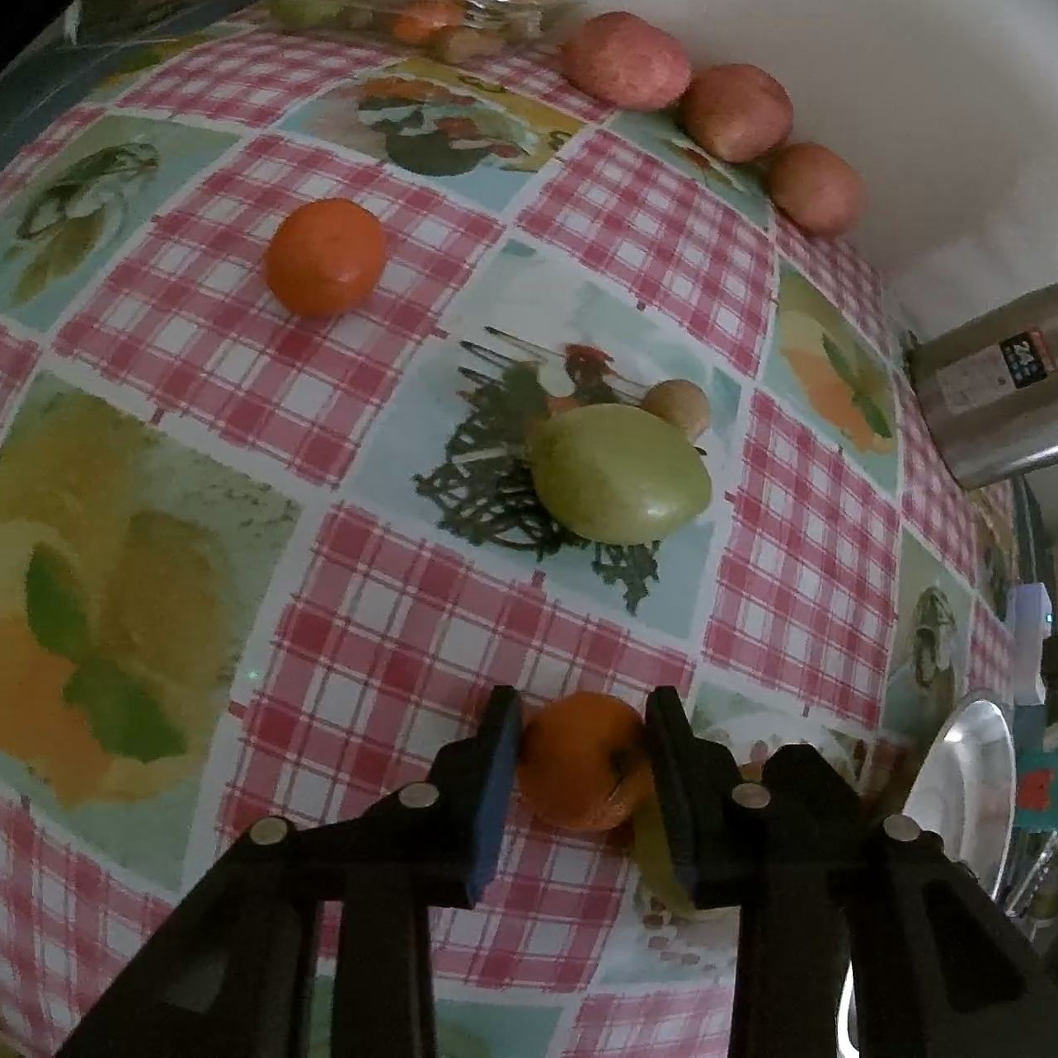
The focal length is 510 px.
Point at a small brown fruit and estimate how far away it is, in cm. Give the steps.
Position in the image: (677, 407)
Opposite edges: (653, 386), (709, 424)
Size in pixels = √((709 - 653)² + (424 - 386)²) = 68 px
True size ≈ 2.2 cm
Distance from the camera = focal length · true size / size in pixels = 510 · 2.2 / 68 = 16.5 cm
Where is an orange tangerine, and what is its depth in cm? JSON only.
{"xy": [585, 761], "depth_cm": 11.0}
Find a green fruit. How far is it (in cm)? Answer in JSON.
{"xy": [621, 472], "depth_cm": 12.3}
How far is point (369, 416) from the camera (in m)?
0.13
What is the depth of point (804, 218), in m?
0.26
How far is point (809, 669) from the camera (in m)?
0.19
